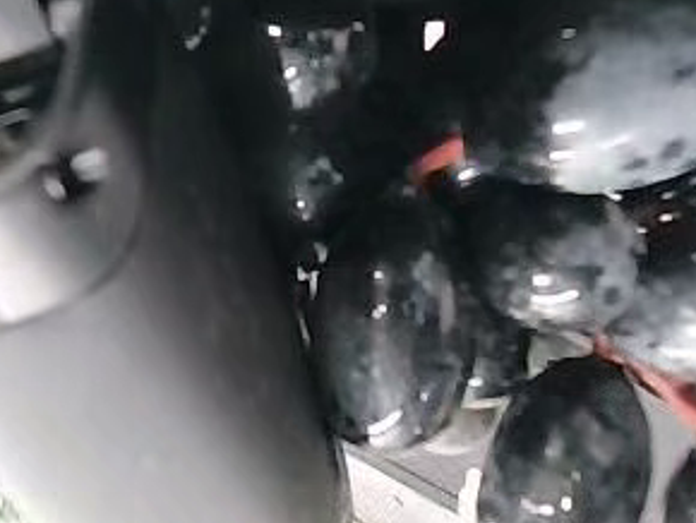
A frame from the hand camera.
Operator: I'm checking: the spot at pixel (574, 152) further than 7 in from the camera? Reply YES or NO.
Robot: NO
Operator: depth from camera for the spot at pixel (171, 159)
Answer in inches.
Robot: 2.6
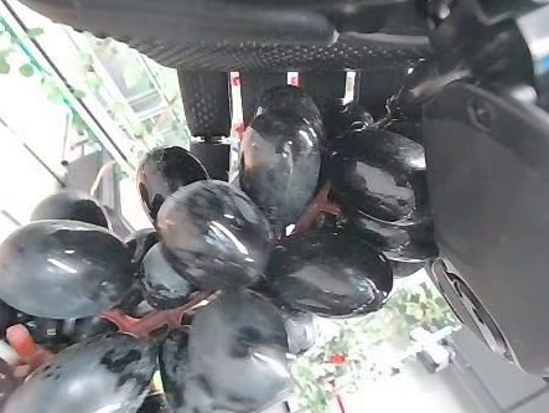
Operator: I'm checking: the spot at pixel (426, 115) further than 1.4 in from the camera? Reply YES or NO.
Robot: YES
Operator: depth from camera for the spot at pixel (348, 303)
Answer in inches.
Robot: 3.6
